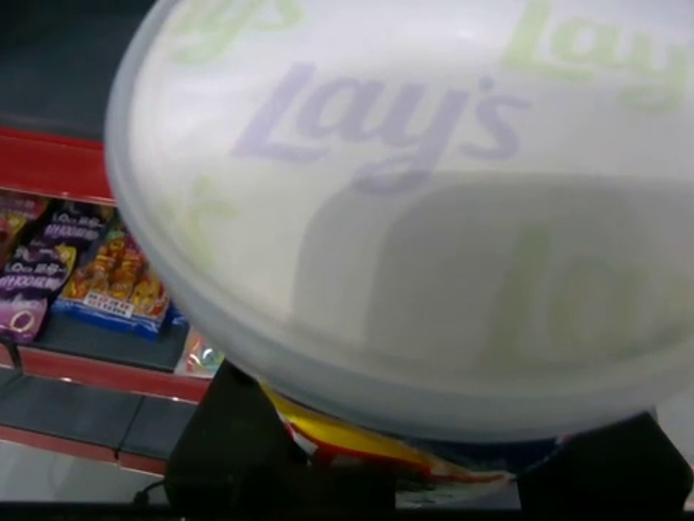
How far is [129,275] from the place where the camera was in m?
0.695

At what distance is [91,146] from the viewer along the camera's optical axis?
292 mm

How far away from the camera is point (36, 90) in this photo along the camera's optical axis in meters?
0.323

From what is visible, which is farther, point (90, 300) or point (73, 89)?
point (90, 300)

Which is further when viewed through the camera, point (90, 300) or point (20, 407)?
point (20, 407)

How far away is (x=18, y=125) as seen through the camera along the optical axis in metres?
0.303

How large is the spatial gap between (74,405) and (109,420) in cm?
8.6

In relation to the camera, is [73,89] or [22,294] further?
[22,294]

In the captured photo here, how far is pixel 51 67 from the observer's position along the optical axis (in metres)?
0.340

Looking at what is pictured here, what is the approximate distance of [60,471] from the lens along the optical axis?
1.010 meters

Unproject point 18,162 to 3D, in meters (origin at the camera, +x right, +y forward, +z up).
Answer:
(-0.206, 0.303, 0.061)

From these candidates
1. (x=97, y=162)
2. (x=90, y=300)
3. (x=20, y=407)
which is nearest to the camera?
(x=97, y=162)

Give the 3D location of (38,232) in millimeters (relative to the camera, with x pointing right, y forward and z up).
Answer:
(-493, 774, 45)

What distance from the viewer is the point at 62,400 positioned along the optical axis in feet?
3.360

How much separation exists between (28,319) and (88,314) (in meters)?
0.090

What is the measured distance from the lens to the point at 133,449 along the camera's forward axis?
0.971 m

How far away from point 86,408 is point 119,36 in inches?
35.00

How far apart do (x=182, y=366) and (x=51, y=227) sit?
1.122 feet

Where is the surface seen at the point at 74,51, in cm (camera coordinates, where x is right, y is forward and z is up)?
(-19.9, 35.3, 15.3)

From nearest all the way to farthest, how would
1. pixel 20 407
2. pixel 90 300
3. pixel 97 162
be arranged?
pixel 97 162
pixel 90 300
pixel 20 407

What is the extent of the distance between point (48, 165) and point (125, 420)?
0.849 metres

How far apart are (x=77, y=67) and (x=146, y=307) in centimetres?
39.5

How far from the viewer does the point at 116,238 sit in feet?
2.399
